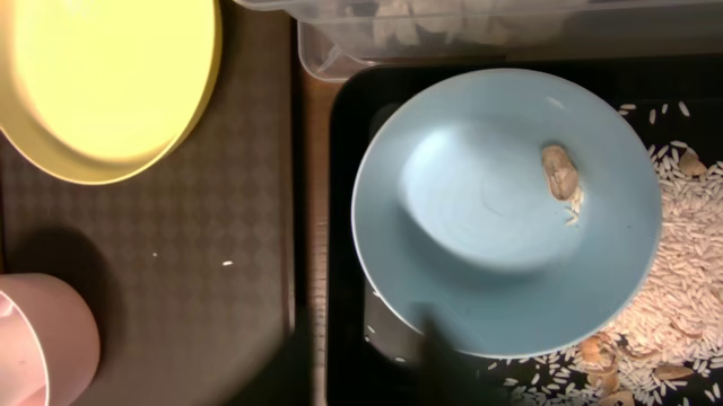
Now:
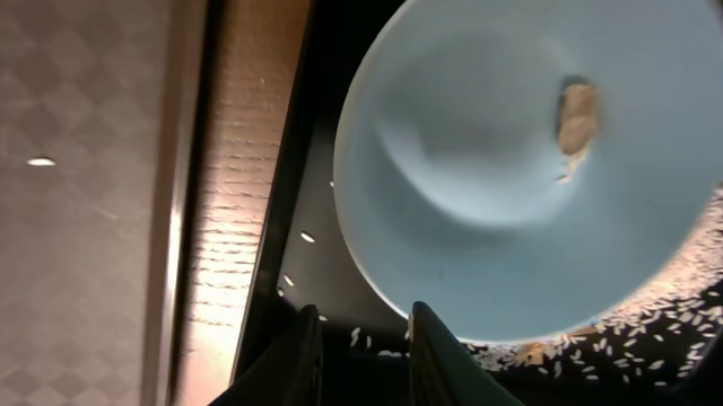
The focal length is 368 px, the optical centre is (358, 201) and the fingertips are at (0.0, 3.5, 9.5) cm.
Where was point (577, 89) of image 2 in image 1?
[551, 149]
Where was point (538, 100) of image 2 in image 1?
[526, 164]
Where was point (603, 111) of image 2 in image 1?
[579, 161]
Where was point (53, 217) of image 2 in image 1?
[234, 294]
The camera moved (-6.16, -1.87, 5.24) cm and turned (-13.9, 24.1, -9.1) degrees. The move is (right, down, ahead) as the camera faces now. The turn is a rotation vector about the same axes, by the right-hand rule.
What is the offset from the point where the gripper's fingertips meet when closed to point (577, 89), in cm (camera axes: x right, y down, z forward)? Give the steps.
In image 1: (551, 149)
Lens distortion: small
Corrected for the turn = (551, 149) rotated by (13.9, -24.1, 9.1) degrees = (398, 83)
Parallax in x = 398 - 577 = -179 px
Pixels from centre = 398 - 358 = 40 px
Depth = (focal length × move right - pixels from centre × move ahead) / parallax = (368 × (-6.16) - 40 × 5.24) / (-179) = (-2266.88 - 209.6) / (-179) = -2476.48 / (-179) = 13.8 cm
Right of the camera = (x - centre x) × depth / focal length = (577 - 358) × 13.8 / 368 = 8.2 cm
Down from the camera = (y - centre y) × depth / focal length = (89 - 201) × 13.8 / 368 = -4.2 cm
From the fingertips = (right, down, depth) - fingertips = (8.2, -4.2, 13.8) - (0.0, 3.5, 9.5) = (8.2, -7.7, 4.3) cm
Between the fingers? no
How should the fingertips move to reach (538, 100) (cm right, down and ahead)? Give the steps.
In image 1: (526, 164)
Lens distortion: small
Corrected for the turn = (526, 164) rotated by (13.9, -24.1, 9.1) degrees = (375, 91)
Parallax in x = 375 - 538 = -163 px
Pixels from centre = 375 - 358 = 17 px
Depth = (focal length × move right - pixels from centre × move ahead) / parallax = (368 × (-6.16) - 17 × 5.24) / (-163) = (-2266.88 - 89.08) / (-163) = -2355.96 / (-163) = 14.5 cm
Right of the camera = (x - centre x) × depth / focal length = (538 - 358) × 14.5 / 368 = 7.1 cm
Down from the camera = (y - centre y) × depth / focal length = (100 - 201) × 14.5 / 368 = -4.0 cm
From the fingertips = (right, down, depth) - fingertips = (7.1, -4.0, 14.5) - (0.0, 3.5, 9.5) = (7.1, -7.5, 5.0) cm
Between the fingers? no
